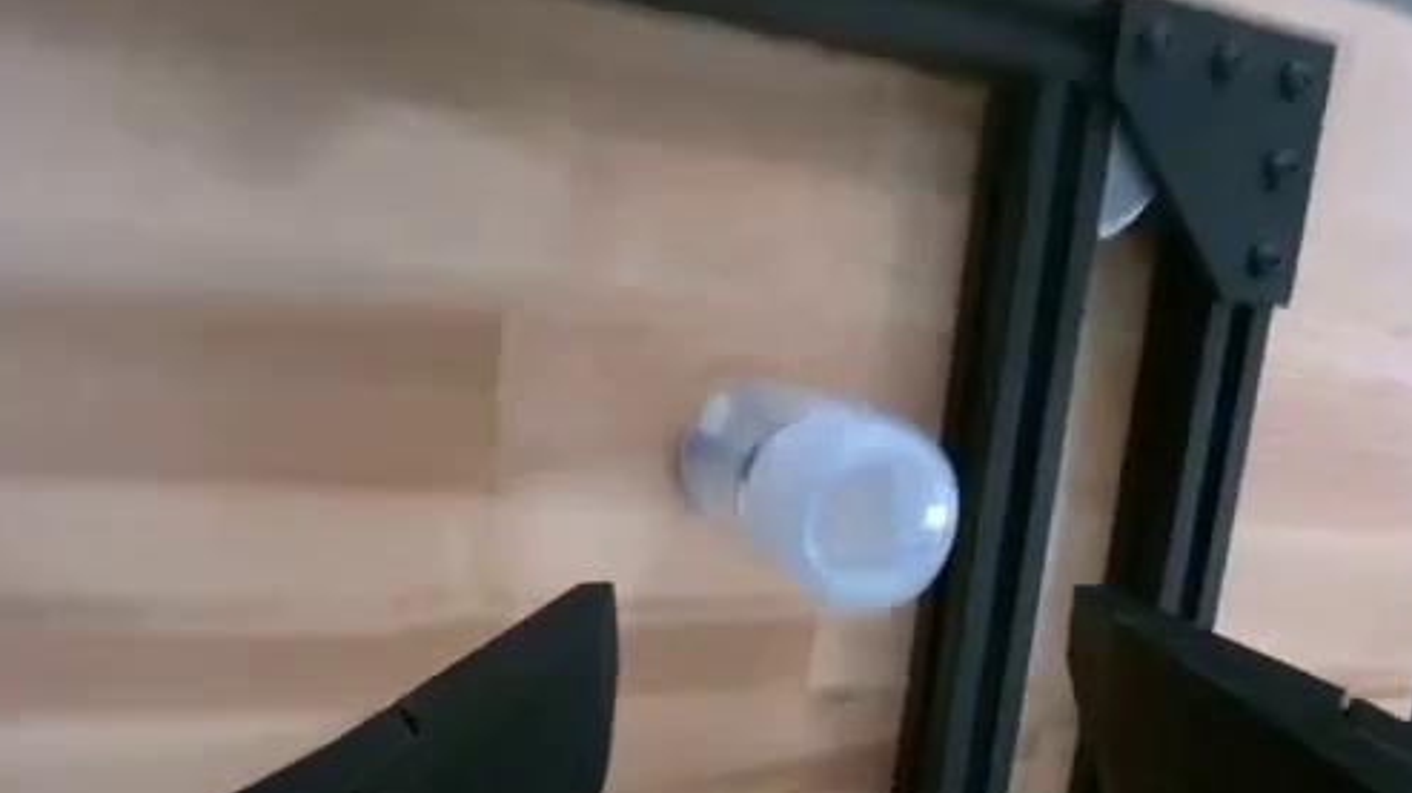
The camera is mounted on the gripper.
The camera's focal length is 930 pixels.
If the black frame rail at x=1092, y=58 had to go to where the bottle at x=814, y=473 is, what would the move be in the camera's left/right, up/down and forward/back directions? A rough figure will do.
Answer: 0.06 m left, 0.08 m down, 0.04 m back
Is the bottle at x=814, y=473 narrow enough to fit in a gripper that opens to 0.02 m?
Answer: nope
